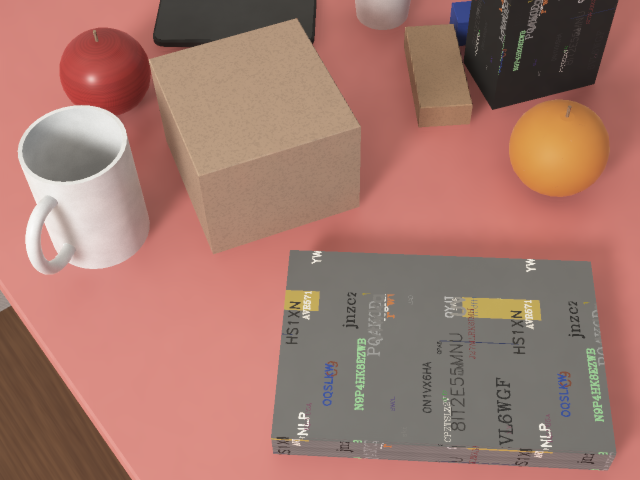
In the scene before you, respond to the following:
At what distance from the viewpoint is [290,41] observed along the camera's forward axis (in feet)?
2.382

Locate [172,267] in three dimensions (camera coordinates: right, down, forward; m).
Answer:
(-0.111, 0.021, 0.713)

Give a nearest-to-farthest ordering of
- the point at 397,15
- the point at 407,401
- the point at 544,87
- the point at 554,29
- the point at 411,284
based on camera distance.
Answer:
the point at 407,401
the point at 411,284
the point at 554,29
the point at 544,87
the point at 397,15

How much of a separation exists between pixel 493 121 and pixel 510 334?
22.5 cm

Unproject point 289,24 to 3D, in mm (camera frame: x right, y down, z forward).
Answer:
(-24, -167, 738)

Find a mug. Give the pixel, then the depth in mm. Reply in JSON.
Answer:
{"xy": [87, 207], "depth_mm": 658}

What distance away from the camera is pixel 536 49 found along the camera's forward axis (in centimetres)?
76.3

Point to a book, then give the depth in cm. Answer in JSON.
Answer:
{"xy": [442, 361], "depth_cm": 63.2}

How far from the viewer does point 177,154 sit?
73.7 cm

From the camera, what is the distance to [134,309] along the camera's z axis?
691 millimetres

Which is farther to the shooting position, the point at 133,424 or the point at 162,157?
the point at 162,157

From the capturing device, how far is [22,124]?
806 mm

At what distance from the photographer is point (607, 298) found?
0.689 m

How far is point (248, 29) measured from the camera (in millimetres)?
861

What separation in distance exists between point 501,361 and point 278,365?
5.84 inches

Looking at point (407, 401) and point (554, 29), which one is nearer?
point (407, 401)

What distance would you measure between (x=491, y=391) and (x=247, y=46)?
1.035 feet

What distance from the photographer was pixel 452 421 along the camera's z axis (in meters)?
0.605

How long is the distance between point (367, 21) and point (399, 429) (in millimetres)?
414
